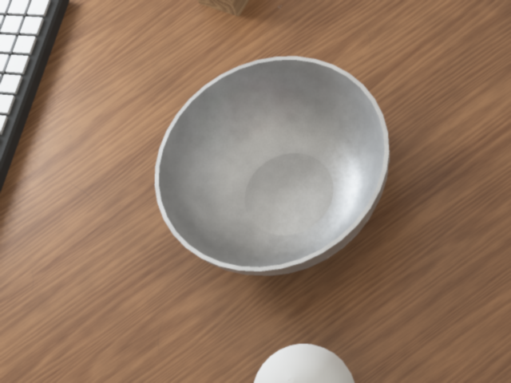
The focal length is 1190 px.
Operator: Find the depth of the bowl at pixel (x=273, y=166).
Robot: 88.2 cm
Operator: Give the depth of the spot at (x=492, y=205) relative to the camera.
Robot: 82.3 cm
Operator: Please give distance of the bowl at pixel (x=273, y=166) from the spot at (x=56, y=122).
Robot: 19.6 cm
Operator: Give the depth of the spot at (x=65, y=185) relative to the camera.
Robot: 93.2 cm
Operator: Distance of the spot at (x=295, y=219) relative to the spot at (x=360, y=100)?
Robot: 9.7 cm
